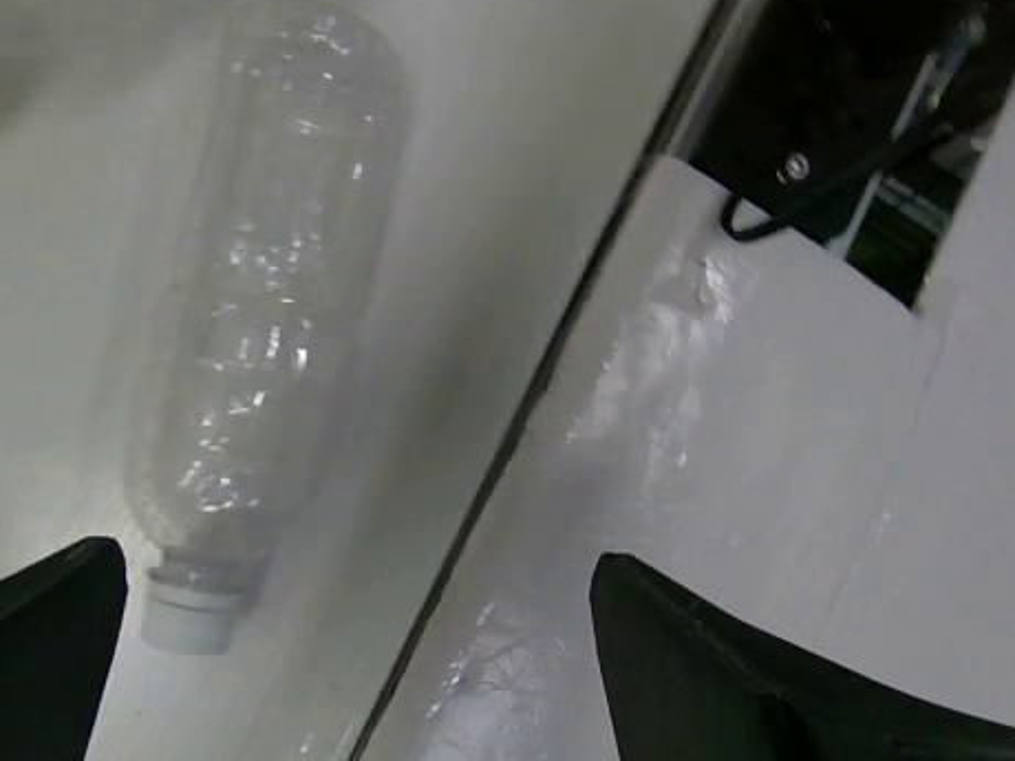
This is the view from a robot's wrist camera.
Set the gripper width for the plain bottle located at (303, 153): how wide is it? Tell me briefly.
The plain bottle located at (303, 153) is roughly 64 millimeters across.

Need to know how long the plain bottle located at (303, 153) is before moving on. Tell me briefly.
The span of the plain bottle located at (303, 153) along its longest direction is 249 millimeters.

How far back from the lens is the plain bottle located at (303, 153)? Tell me briefly.
The distance from the camera to the plain bottle located at (303, 153) is 326 millimeters.

